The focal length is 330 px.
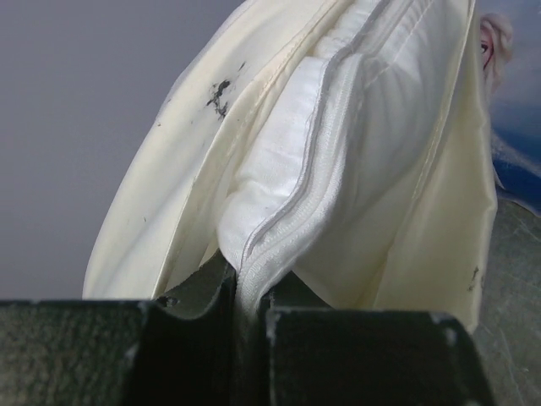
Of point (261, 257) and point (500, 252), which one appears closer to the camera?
point (261, 257)

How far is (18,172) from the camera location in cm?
52.8

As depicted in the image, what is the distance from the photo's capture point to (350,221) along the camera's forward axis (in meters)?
0.157

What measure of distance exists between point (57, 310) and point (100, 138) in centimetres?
62.9

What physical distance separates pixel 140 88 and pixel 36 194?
0.255m

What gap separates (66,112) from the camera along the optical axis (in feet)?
1.749

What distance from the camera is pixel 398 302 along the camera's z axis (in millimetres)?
192

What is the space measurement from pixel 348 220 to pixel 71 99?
0.548m

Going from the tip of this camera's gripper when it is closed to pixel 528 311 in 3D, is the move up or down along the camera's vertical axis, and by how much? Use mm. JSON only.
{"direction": "down", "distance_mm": 128}

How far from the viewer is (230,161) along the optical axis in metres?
0.140

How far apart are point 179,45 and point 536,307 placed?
0.695 metres

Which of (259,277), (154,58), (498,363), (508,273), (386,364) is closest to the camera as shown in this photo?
(386,364)

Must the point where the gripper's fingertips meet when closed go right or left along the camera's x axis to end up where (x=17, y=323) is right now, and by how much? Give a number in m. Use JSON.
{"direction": "left", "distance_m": 0.019}

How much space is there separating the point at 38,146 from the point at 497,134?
27.87 inches

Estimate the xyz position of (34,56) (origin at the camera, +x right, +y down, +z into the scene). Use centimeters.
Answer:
(-34.4, -21.8, 47.9)

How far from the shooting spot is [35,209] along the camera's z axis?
1.864 ft

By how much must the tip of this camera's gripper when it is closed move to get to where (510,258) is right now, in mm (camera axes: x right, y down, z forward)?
(373, 63, 348)

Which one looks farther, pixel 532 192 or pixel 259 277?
pixel 532 192

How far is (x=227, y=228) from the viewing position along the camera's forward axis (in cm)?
11.3

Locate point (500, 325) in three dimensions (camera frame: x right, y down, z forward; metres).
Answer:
(0.318, 0.165, 0.449)

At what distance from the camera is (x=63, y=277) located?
2.142 ft

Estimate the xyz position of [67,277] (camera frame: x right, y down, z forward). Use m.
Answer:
(-0.405, 0.146, 0.656)

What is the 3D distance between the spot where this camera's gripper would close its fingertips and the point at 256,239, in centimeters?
4.6

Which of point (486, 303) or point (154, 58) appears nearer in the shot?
point (486, 303)

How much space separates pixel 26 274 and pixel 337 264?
26.19 inches

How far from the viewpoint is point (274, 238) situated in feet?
0.341

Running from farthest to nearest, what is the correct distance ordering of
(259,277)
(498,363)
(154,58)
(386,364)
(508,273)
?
(154,58) → (508,273) → (498,363) → (259,277) → (386,364)
